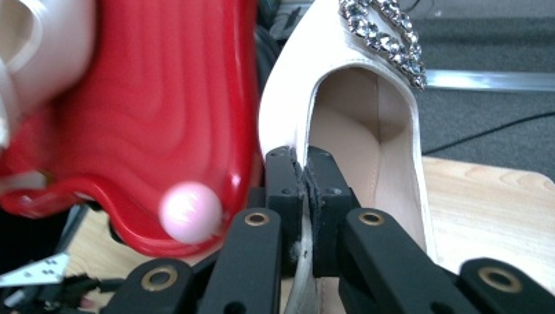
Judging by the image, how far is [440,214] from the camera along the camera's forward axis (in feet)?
1.421

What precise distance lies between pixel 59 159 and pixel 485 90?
141.9cm

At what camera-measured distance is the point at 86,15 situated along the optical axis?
0.202 meters

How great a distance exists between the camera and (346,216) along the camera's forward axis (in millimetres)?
74

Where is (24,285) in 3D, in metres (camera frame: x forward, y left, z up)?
(0.392, 0.339, -0.172)

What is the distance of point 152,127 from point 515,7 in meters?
1.714

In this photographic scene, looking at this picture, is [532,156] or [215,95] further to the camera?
[532,156]

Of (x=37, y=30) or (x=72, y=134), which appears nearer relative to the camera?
(x=37, y=30)

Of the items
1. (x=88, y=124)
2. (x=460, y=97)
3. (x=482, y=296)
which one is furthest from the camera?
(x=460, y=97)

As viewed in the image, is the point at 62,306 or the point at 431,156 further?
the point at 431,156

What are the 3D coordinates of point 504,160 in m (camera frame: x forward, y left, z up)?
(1.077, -0.811, -0.012)

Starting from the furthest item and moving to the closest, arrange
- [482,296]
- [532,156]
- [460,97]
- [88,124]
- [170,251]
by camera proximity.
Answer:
[460,97] → [532,156] → [88,124] → [170,251] → [482,296]

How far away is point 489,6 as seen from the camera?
1.368 m

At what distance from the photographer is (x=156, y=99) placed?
20.7cm

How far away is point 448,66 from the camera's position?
129.8cm

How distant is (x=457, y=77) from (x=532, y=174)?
99.9 centimetres

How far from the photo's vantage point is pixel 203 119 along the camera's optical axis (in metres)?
0.190

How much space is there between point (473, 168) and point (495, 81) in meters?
1.008

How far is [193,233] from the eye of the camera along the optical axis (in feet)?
0.498

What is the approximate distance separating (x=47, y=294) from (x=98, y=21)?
397 millimetres

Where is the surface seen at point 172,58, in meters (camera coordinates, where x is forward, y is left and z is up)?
(0.199, 0.070, 0.066)

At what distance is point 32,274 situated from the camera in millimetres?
405

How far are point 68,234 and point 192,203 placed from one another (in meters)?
0.667
